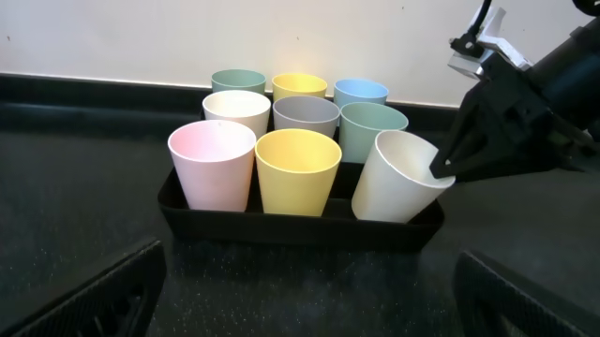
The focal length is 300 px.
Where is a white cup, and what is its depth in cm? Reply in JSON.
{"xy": [398, 178], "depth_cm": 24.5}
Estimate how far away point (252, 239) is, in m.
0.279
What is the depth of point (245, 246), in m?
0.282
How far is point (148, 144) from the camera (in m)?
0.419
